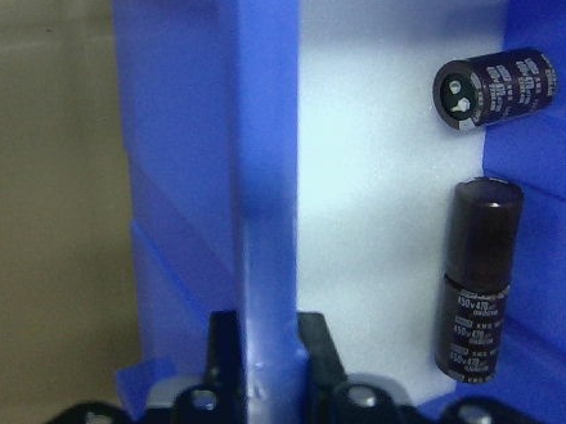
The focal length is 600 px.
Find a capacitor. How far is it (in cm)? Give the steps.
Pixel: (481, 276)
Edges: (458, 380), (490, 178)
Span in the image = sqrt((490 - 458)**2 + (380 - 178)**2) = 205 px
Actual span ~ 9.4 cm
Distance = focal length * actual span / span in the image = 600 * 9.4 / 205 = 27.5 cm
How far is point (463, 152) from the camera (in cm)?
25.7
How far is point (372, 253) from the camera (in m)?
0.26
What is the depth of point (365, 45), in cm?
22.6
